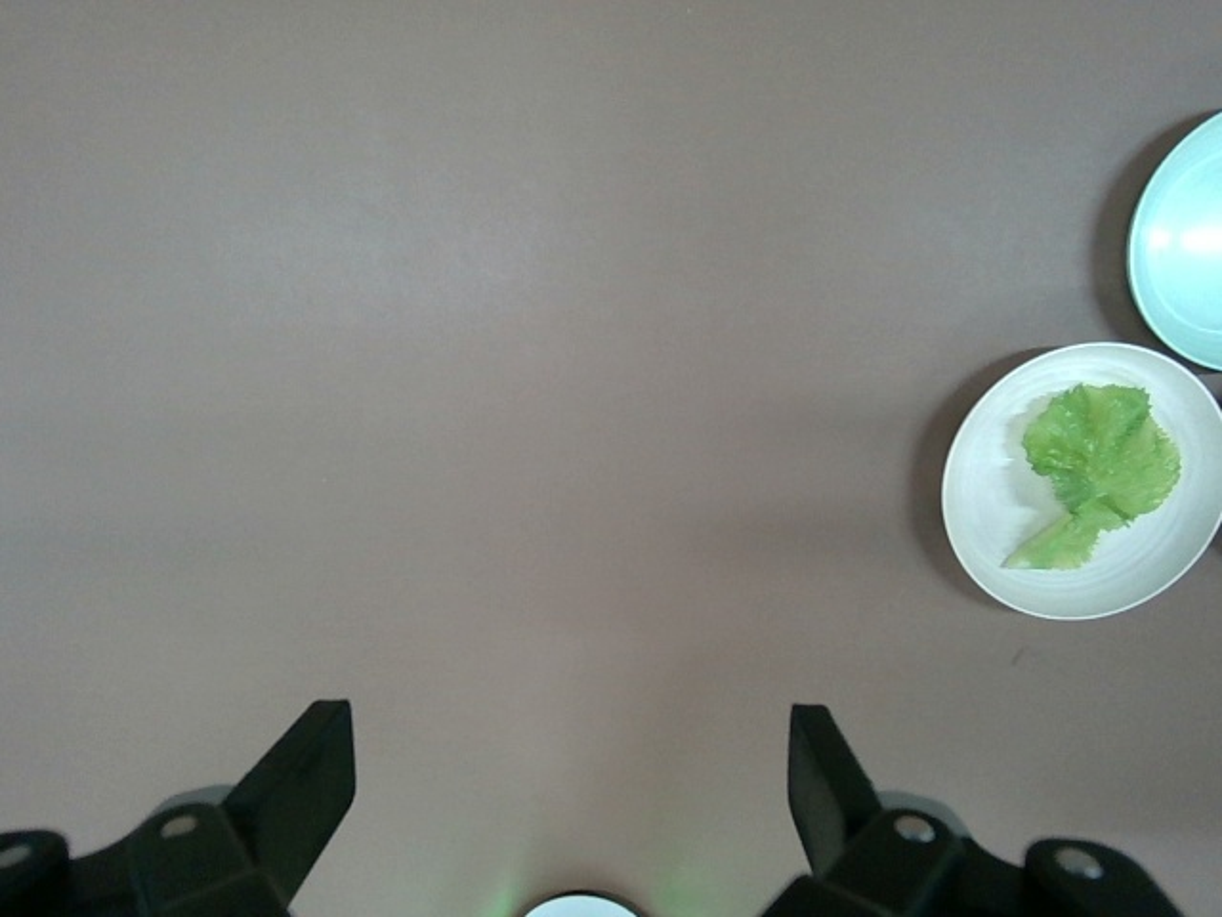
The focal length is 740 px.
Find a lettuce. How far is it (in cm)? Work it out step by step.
Position in the image: (1096, 444)
Edge pixels: (1086, 562), (1111, 384)
Size in pixels = sqrt((1111 - 1086)^2 + (562 - 384)^2) = 180 px
Real size ≈ 14.6 cm
Depth = focal length * real size / size in pixels = 740 * 14.6 / 180 = 60.0 cm
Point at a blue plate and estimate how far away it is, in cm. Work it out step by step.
Position in the image: (1177, 218)
Edge pixels: (1175, 148), (1175, 350)
Size in pixels = 350 - 148 = 202 px
Real size ≈ 14.9 cm
Depth = focal length * real size / size in pixels = 740 * 14.9 / 202 = 54.6 cm
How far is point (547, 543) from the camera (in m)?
0.637
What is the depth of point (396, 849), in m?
0.700
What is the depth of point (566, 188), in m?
0.580
